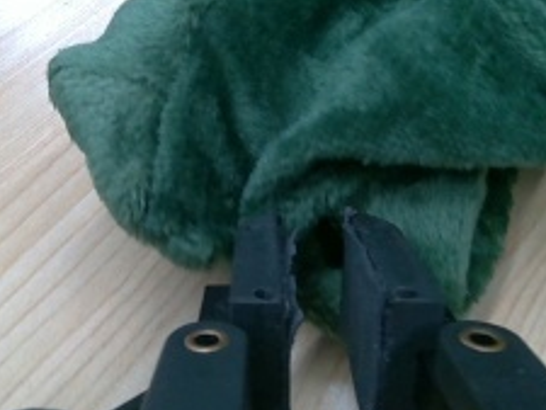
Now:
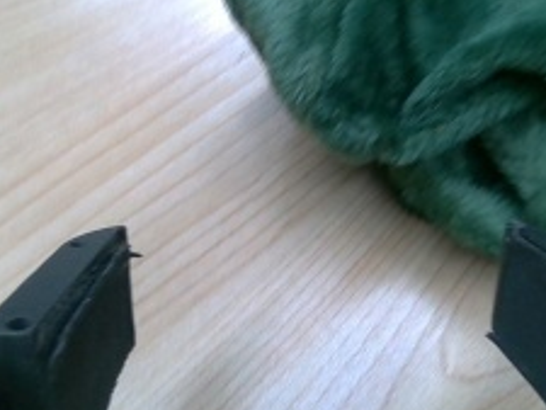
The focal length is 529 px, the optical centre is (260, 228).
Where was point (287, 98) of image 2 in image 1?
[116, 217]
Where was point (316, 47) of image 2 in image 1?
[136, 160]
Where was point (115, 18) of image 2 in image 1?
out of view
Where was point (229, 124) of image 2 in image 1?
[95, 220]
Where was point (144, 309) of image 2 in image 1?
out of view
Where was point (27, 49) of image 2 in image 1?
out of view
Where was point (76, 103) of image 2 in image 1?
out of view
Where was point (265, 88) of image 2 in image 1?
hidden
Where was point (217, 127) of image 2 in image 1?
[83, 225]
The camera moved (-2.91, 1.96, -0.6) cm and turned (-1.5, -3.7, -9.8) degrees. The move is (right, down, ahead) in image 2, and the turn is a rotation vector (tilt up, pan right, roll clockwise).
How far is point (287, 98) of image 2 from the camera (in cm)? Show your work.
In image 1: (116, 217)
Lens distortion: small
With the camera's turn undone = (116, 217) rotated by (1.5, 3.7, 9.8) degrees = (157, 182)
Disparity in x = 157 - 287 = -130 px
Pixels from centre = 157 - 260 = -103 px
Depth = (focal length * move right - pixels from centre * move ahead) / disparity = (529 * (-2.91) - (-103) * (-0.6)) / (-130) = (-1539.39 - 61.8) / (-130) = -1601.19 / (-130) = 12.3 cm
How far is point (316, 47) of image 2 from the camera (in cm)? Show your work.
In image 1: (136, 160)
Lens distortion: small
With the camera's turn undone = (136, 160) rotated by (1.5, 3.7, 9.8) degrees = (185, 130)
Disparity in x = 185 - 316 = -131 px
Pixels from centre = 185 - 260 = -75 px
Depth = (focal length * move right - pixels from centre * move ahead) / disparity = (529 * (-2.91) - (-75) * (-0.6)) / (-131) = (-1539.39 - 45) / (-131) = -1584.39 / (-131) = 12.1 cm
